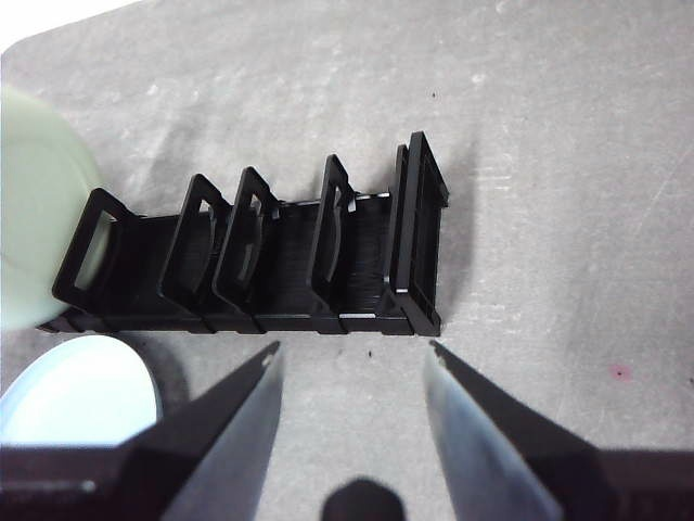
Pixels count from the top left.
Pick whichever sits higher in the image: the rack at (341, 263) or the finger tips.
The rack at (341, 263).

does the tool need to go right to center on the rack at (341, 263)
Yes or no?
No.

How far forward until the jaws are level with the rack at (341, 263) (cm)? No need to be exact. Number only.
23

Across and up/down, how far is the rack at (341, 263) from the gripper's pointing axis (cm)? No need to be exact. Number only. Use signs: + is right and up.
-1, -7

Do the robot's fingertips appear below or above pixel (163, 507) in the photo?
Above.

